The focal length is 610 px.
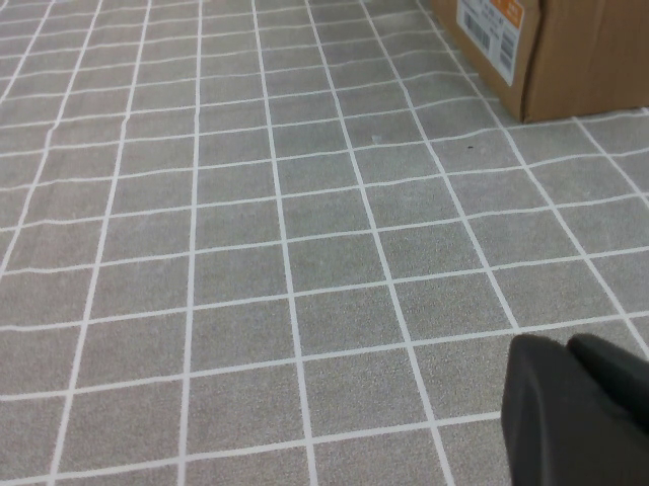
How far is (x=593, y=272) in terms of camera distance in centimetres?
29.6

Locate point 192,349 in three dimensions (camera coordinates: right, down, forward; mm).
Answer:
(-58, 42, 277)

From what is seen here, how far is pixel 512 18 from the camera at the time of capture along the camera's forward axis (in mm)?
374

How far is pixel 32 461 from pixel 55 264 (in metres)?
0.115

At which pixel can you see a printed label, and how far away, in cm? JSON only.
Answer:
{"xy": [487, 24], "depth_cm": 41.1}

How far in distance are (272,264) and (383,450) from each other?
0.116 m

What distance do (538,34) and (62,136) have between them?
0.308m

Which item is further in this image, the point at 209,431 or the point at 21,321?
the point at 21,321

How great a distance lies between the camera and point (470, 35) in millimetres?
444

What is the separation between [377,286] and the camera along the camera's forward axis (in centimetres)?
29.8

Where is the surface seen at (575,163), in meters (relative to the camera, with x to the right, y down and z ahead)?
(0.148, -0.055, 0.360)

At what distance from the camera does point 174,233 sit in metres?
0.336

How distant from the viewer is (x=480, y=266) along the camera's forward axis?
11.95 inches

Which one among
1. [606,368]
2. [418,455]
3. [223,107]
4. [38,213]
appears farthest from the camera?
[223,107]

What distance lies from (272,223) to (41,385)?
0.139 meters

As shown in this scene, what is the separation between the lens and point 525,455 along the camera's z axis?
7.0 centimetres

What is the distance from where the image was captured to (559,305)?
28.3 cm

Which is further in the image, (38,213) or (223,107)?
(223,107)
